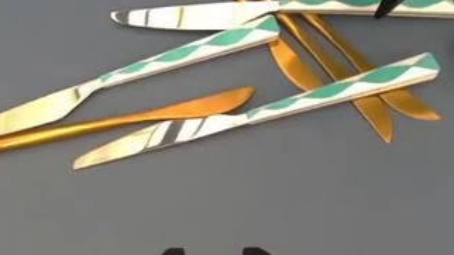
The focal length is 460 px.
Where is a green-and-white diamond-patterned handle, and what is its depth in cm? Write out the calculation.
Location: (257, 31)
Opposite edges: (100, 84), (278, 25)
Size in the image = sqrt((278 - 100)^2 + (84 - 25)^2) = 188 px
Real size: about 12.0 cm
Distance = focal length * real size / size in the image = 460 * 12.0 / 188 = 29.4 cm
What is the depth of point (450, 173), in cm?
26.4
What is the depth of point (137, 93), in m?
0.293
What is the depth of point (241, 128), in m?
0.281
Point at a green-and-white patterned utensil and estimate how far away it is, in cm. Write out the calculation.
Location: (416, 69)
Opposite edges: (81, 156), (437, 64)
Size in the image = sqrt((437 - 81)^2 + (156 - 64)^2) = 368 px
Real size: about 22.3 cm
Distance = focal length * real size / size in the image = 460 * 22.3 / 368 = 27.9 cm
